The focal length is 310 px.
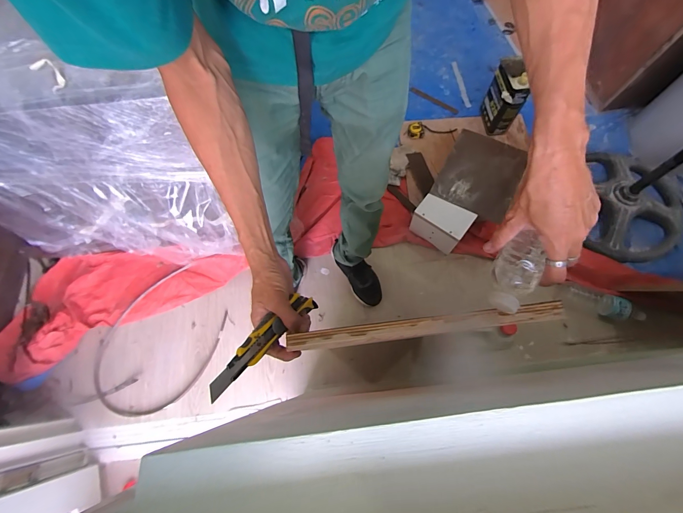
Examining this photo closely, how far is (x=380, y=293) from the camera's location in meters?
1.112

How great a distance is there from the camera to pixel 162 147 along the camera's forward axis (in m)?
0.625

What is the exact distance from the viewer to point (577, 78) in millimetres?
289

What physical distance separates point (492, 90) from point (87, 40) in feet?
4.560

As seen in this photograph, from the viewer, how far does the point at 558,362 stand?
1.044 metres

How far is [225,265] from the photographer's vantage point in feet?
3.744

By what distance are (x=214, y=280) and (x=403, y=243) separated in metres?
0.735

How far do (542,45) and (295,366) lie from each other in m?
1.028

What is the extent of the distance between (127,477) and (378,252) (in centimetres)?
118.2

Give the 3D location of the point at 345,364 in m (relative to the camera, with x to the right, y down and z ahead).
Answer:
(0.013, 0.372, 1.065)

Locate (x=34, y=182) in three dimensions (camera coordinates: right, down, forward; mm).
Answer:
(-677, -164, 679)

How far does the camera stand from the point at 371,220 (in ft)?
2.951

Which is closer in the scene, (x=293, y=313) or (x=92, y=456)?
(x=293, y=313)

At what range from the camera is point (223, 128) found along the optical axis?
37.5 centimetres

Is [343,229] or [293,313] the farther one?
[343,229]

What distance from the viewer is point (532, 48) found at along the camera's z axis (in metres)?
0.303

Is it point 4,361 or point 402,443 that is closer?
point 402,443

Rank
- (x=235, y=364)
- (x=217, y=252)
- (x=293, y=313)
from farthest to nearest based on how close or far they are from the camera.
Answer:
(x=217, y=252) → (x=293, y=313) → (x=235, y=364)

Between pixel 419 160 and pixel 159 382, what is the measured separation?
1286 mm

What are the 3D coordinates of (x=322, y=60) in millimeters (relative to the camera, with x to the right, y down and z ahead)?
(-26, -264, 415)

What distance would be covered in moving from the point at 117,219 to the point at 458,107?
1.422m

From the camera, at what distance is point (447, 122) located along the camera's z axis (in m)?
1.396

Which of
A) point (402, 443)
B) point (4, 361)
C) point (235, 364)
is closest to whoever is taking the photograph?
point (402, 443)
